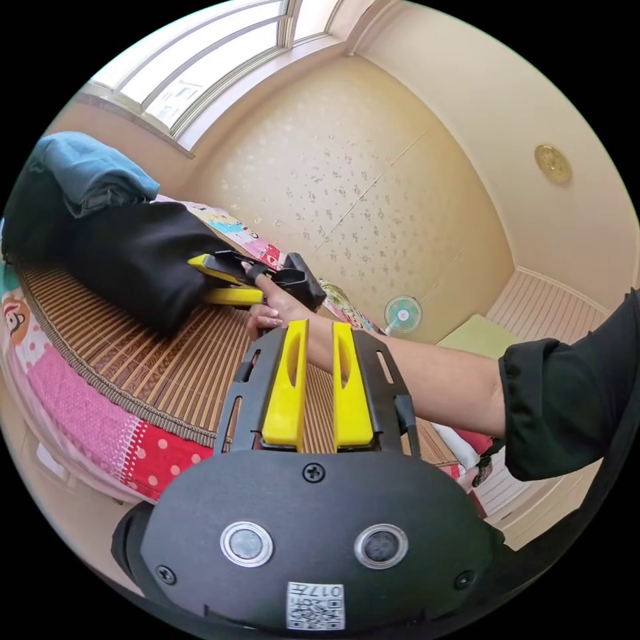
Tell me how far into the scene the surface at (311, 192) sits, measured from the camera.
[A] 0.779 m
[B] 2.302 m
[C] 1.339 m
[C]
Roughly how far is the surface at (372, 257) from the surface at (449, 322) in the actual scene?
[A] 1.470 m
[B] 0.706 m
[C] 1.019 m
[A]
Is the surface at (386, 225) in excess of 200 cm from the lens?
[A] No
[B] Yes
[A]
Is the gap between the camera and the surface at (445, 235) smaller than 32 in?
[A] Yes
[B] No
[B]
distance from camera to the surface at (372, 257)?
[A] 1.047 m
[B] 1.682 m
[B]
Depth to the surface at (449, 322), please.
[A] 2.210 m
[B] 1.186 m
[A]
